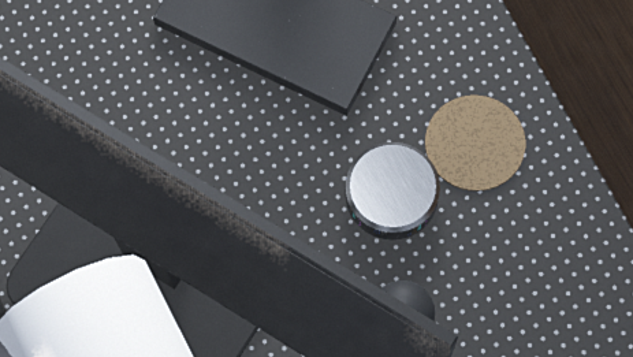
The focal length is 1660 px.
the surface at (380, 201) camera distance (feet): 4.9
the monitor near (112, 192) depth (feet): 3.9
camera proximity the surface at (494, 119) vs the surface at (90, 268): surface at (90, 268)
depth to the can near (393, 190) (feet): 4.9
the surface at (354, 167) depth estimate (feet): 4.9
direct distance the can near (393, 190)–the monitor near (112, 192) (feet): 1.3
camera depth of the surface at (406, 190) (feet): 4.9
